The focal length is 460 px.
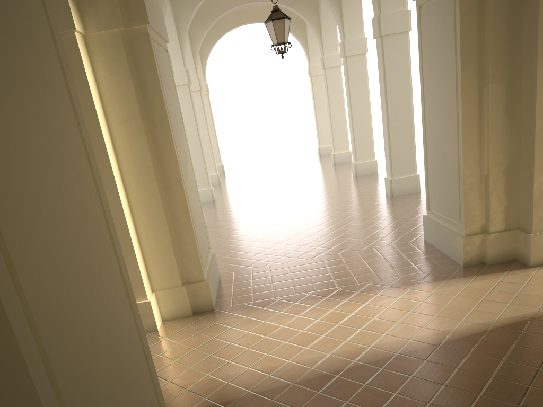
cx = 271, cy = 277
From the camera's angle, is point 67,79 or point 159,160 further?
point 159,160

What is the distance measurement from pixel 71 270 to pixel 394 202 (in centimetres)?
955

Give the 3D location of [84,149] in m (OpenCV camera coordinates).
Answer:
(-1.06, -0.72, 2.62)

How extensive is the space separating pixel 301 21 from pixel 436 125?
53.8ft

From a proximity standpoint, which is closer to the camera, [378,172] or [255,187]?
[378,172]

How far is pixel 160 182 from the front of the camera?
19.3ft

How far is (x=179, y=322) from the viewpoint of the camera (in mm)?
6225

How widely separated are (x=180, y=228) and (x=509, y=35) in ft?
15.1

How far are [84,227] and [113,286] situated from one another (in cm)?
43

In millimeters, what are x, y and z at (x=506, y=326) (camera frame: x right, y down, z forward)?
(2411, 499, 4760)

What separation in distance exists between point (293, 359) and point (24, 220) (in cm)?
341

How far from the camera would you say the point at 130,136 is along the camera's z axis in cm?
559

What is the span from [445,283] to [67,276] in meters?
5.02

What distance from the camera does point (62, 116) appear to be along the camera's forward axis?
94.3 inches

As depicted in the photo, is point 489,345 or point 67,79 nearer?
point 67,79

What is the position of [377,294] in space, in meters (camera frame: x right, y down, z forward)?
(1.38, 0.22, 6.03)

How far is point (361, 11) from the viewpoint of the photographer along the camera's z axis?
13.4 metres

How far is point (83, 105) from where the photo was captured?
5.17 m

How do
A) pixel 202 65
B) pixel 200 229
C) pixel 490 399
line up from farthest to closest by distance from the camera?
pixel 202 65, pixel 200 229, pixel 490 399

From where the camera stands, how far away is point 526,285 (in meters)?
5.57

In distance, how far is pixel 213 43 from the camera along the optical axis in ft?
66.9

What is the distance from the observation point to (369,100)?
46.8 ft

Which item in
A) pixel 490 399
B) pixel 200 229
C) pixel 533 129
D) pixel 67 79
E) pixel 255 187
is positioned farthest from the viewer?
pixel 255 187
